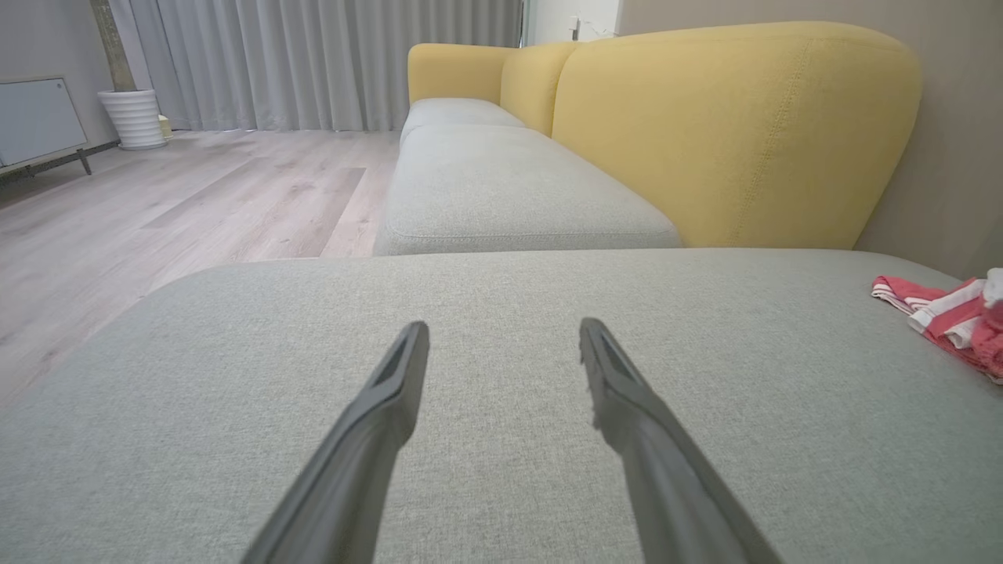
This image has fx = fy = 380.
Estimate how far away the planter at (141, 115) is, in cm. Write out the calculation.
True span ≈ 28.6 cm
Opposite edges: (112, 123), (158, 112)
Apparent span = √((158 - 112)² + (123 - 112)²) = 47 px
Distance from the camera = focal length · true span / apparent span = 380 · 28.6 / 47 = 231.2 cm
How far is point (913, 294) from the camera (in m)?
0.390
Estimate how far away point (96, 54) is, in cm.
226.9
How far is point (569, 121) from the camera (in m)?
1.388
